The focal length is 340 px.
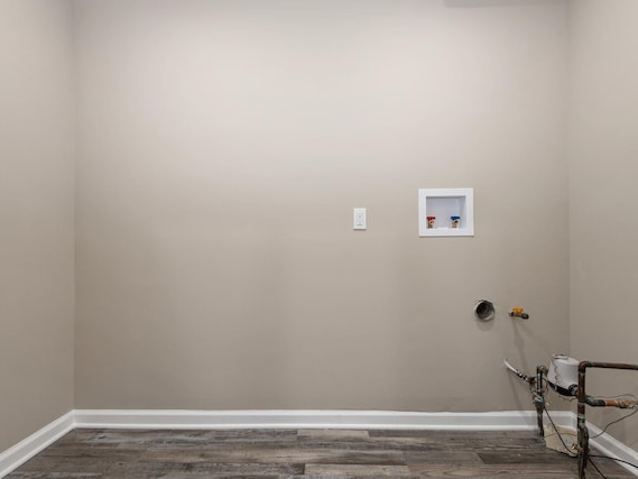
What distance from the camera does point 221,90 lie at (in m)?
1.93

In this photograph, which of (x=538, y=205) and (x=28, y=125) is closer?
(x=28, y=125)

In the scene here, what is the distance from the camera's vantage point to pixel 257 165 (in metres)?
1.93

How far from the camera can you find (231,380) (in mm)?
1918

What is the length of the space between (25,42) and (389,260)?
2.17 meters

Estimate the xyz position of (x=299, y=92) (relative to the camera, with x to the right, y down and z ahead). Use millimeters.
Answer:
(-112, -844, 1934)

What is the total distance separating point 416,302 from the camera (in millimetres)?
1937

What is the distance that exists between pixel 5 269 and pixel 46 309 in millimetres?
321

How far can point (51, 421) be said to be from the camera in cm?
175

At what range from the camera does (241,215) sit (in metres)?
1.93

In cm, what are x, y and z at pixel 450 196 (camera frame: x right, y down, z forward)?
(75, -24, 195)

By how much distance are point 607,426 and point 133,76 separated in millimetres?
3127

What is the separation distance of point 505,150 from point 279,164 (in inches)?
50.4

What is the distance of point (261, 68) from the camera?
76.2 inches

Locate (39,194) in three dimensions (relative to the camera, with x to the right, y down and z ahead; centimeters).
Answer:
(-143, -23, 169)

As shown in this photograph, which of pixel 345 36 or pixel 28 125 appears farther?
pixel 345 36

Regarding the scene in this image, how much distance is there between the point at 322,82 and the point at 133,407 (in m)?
2.15

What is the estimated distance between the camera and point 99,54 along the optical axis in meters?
1.91

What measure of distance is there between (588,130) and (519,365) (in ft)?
4.33

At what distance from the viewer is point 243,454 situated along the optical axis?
1.65m
